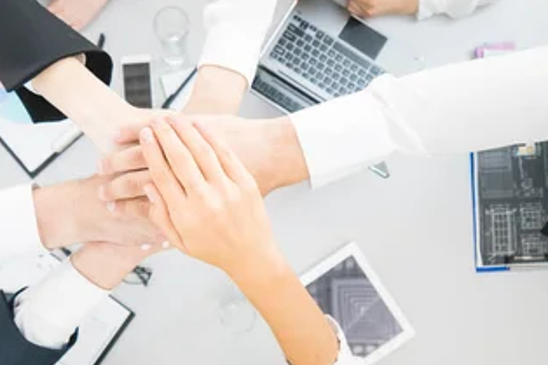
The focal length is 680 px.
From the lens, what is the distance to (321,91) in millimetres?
1497

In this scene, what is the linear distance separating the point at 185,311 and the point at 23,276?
1.20 ft

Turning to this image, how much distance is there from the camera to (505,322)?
157 centimetres

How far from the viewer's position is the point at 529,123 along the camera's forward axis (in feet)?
4.10

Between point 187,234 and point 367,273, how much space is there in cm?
54

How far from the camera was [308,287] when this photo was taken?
4.90 feet

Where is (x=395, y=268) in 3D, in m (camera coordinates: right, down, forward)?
(0.26, 0.19, 1.54)

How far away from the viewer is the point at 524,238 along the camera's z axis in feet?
5.12

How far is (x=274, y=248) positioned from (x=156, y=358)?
0.49m

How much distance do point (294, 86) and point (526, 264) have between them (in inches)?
24.9

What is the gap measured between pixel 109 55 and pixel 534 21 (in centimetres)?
95

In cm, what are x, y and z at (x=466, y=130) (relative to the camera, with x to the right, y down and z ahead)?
(33, -9, 124)

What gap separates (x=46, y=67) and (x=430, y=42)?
2.82 feet

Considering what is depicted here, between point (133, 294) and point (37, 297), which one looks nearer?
point (37, 297)

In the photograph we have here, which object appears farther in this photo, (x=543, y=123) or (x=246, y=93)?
(x=246, y=93)

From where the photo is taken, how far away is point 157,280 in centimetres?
147

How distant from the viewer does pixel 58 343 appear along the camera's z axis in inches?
48.1

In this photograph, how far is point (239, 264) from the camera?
114cm

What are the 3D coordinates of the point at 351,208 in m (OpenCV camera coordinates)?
(0.17, 0.06, 1.53)

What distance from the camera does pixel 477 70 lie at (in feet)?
4.05

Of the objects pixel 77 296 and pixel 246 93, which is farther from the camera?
pixel 246 93
